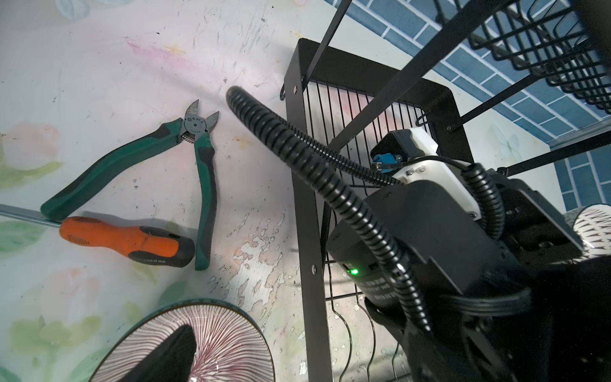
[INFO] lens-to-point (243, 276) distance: 9.2in
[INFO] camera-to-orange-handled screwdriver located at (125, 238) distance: 7.2in
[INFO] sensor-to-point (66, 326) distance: 6.9in
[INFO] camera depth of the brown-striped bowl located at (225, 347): 7.2in
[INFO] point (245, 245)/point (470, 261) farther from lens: point (245, 245)
